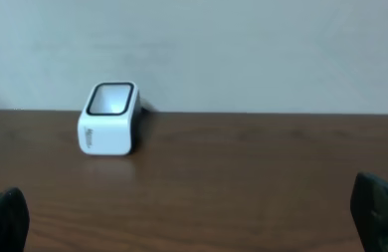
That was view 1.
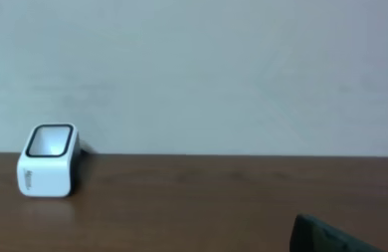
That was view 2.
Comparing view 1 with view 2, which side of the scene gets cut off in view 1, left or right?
right

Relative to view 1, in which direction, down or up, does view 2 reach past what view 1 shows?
up

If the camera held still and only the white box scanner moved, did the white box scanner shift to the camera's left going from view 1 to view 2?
yes

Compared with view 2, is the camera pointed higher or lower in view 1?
lower

